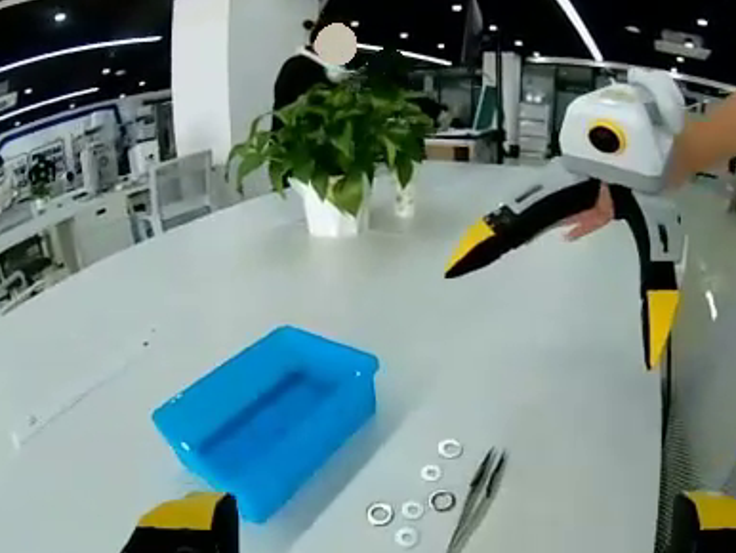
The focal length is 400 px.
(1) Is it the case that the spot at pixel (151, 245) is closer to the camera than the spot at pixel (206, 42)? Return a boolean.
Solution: true
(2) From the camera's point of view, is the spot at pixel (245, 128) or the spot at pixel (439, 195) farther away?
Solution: the spot at pixel (245, 128)
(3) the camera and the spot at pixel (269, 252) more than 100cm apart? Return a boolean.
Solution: false
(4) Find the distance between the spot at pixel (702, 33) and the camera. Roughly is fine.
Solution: 304cm
